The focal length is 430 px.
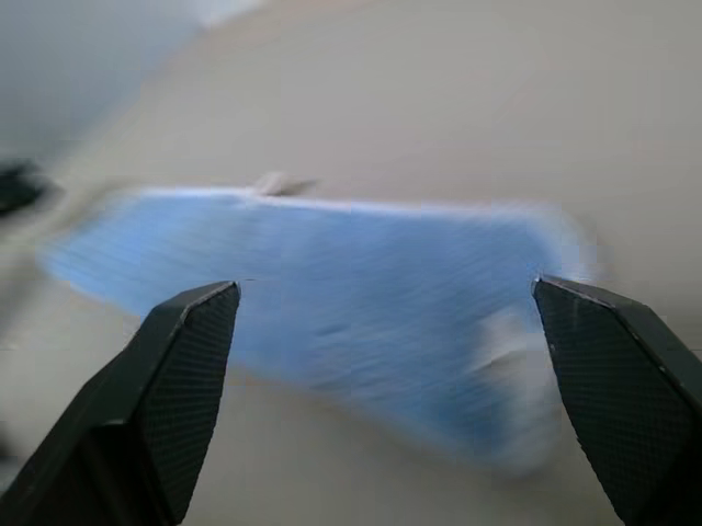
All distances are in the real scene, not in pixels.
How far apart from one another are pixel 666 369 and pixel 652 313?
0.57 inches

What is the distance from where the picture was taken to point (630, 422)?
6.8 centimetres

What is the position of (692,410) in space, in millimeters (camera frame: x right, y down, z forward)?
(46, 20, 57)

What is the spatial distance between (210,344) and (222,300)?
0.013m

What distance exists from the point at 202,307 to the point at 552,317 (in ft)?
0.238

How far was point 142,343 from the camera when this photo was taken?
0.216 ft

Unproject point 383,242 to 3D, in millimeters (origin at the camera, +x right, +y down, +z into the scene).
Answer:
(18, -9, 206)

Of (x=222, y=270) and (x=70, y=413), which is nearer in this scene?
(x=70, y=413)

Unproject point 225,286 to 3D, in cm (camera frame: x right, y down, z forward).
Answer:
(-2.7, 0.5, 9.6)

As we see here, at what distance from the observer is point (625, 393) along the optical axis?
0.069 meters

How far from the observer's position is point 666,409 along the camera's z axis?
6.1 cm

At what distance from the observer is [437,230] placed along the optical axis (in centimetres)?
19.3

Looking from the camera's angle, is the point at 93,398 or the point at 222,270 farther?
the point at 222,270

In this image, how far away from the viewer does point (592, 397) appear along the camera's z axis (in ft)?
0.255

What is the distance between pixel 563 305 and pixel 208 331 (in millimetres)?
71

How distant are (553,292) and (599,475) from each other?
0.035 metres

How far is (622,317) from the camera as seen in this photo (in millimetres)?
71

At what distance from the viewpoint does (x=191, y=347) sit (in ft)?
0.237

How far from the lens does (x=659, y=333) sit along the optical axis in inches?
2.68

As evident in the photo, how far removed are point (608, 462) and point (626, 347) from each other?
21 mm
